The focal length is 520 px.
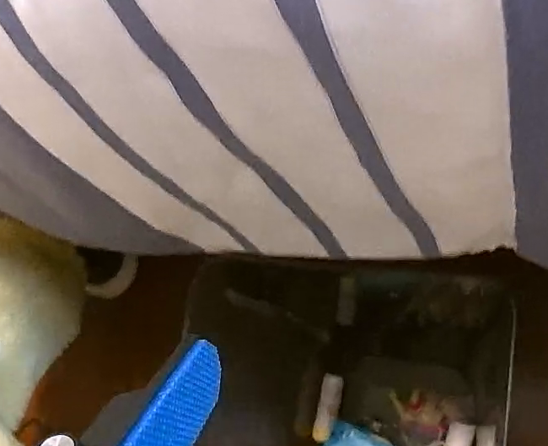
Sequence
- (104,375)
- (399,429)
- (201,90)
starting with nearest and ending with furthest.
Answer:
(201,90), (399,429), (104,375)

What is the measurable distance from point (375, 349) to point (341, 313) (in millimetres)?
46

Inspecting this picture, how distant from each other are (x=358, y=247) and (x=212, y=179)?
9.1 centimetres

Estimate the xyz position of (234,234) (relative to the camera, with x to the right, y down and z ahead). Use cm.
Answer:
(-2.2, 0.6, 28.7)

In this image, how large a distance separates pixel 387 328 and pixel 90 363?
380 mm

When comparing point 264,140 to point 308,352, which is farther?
point 308,352

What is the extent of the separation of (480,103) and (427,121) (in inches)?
0.70

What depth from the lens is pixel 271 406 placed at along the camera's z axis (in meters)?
0.419

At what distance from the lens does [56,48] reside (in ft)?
0.513

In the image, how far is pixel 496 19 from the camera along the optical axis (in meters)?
0.098

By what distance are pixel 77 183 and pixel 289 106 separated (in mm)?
154

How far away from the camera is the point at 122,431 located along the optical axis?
8.5cm

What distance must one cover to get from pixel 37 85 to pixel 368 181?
0.131 meters

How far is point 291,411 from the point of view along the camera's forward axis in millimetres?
447

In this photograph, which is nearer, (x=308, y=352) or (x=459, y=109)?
(x=459, y=109)

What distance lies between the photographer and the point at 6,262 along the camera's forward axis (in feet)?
1.463

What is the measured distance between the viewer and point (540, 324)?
1.405 feet

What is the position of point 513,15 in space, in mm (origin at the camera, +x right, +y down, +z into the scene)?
(49, -45, 95)

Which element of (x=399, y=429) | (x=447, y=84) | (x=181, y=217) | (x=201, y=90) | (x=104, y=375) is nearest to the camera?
(x=447, y=84)

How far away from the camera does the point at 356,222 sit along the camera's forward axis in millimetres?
233

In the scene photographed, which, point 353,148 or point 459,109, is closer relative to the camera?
point 459,109

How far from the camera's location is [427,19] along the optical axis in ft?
0.341

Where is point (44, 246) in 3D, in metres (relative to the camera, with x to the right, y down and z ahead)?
(-0.241, 0.025, 0.500)
